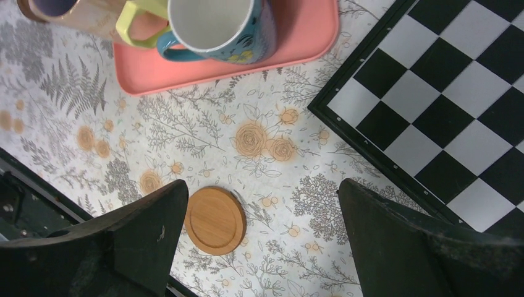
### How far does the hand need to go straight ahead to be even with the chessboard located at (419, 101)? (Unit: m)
That'd be 0.109 m.

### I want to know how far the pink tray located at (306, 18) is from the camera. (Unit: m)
The camera is 0.291 m from the pink tray.

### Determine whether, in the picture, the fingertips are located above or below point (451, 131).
In the picture, the fingertips are below point (451, 131).

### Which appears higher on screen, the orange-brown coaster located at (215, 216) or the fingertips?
The fingertips are higher in the shot.

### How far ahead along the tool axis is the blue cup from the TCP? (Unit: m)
0.160 m from the fingertips.

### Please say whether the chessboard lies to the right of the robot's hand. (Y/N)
Y

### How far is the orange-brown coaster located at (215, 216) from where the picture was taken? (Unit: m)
Looks like 0.346 m.

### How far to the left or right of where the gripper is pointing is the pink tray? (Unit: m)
0.047 m right, roughly.

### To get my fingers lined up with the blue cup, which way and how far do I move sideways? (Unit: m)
0.036 m left or so.

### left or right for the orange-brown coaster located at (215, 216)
Left, judging by the image.

